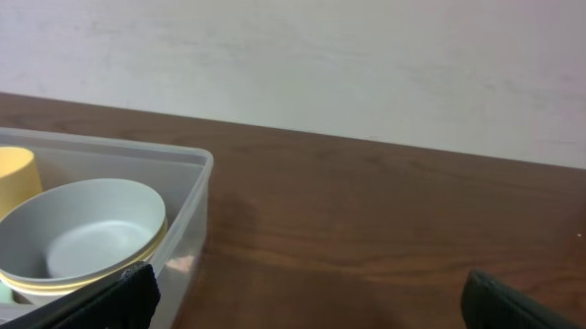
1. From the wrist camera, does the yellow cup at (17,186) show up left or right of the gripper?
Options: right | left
left
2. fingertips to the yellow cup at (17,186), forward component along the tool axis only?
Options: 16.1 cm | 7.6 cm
16.1 cm
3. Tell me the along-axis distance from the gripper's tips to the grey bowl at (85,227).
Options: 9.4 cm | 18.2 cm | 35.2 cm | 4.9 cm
18.2 cm
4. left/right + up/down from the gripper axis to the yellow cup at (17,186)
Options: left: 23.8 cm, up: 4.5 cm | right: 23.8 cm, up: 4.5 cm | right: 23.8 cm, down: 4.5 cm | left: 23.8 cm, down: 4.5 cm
left: 23.8 cm, down: 4.5 cm
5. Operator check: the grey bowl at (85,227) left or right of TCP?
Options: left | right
left
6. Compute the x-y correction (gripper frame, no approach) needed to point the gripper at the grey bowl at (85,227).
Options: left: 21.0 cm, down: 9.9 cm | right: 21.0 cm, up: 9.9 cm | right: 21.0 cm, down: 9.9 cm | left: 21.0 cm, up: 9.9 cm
left: 21.0 cm, down: 9.9 cm
